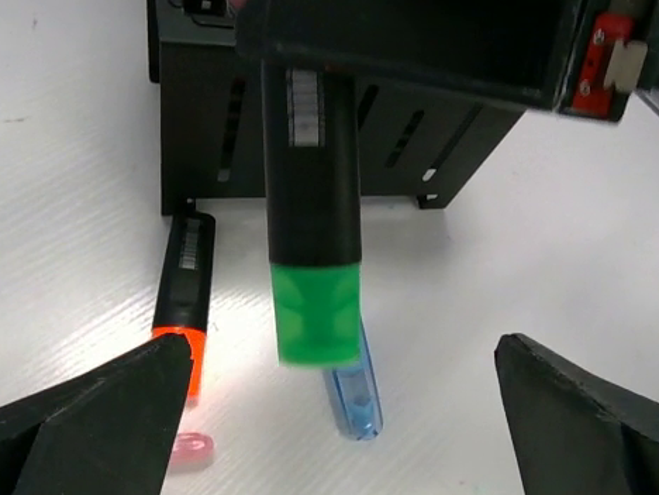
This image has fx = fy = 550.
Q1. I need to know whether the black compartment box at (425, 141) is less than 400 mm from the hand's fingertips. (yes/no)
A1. Yes.

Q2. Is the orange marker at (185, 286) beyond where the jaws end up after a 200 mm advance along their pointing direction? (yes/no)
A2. No.

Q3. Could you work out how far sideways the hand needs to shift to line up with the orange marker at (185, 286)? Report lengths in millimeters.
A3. From here, 87 mm to the left.

